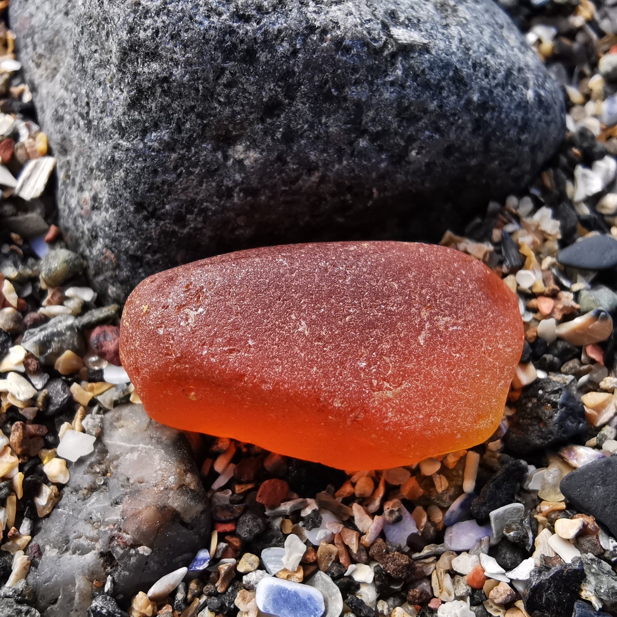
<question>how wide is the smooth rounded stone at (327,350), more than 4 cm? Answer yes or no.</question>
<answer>No</answer>
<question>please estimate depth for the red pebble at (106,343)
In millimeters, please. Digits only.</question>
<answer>68</answer>
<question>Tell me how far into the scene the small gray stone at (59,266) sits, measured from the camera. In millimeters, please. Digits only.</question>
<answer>70</answer>
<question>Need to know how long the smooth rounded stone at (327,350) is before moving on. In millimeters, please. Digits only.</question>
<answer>28</answer>
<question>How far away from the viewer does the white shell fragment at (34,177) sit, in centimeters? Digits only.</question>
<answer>7.2</answer>
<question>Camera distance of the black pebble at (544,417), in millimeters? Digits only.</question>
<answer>63</answer>
